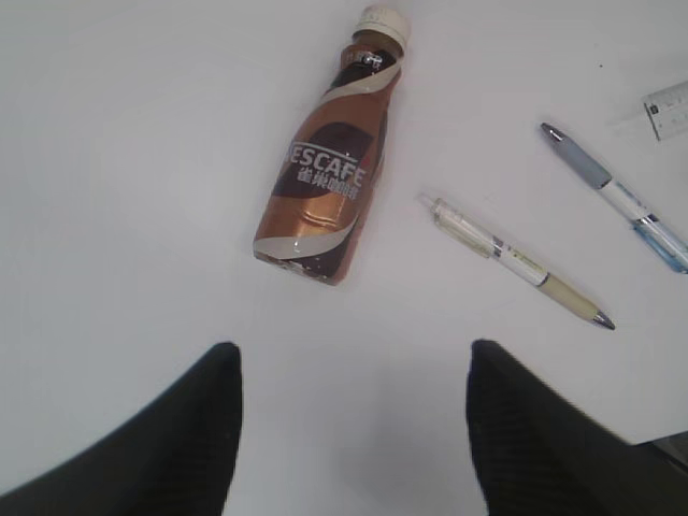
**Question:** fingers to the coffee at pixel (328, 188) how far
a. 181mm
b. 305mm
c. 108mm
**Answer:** a

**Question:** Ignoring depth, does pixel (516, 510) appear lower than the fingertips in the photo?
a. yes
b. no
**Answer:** a

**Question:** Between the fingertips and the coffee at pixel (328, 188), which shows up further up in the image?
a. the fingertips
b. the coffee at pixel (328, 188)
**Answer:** b

